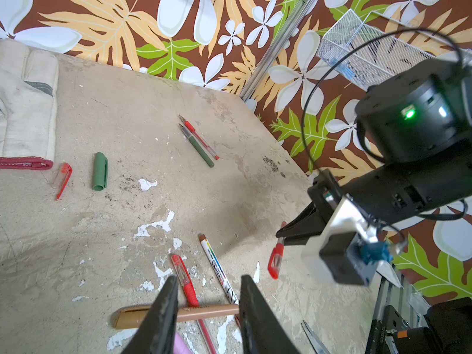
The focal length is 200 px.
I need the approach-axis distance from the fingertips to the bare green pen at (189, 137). 36.0 cm
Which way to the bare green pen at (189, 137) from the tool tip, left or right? left
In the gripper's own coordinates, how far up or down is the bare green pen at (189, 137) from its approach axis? down by 3.8 cm
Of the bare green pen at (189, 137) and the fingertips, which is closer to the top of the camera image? the bare green pen at (189, 137)
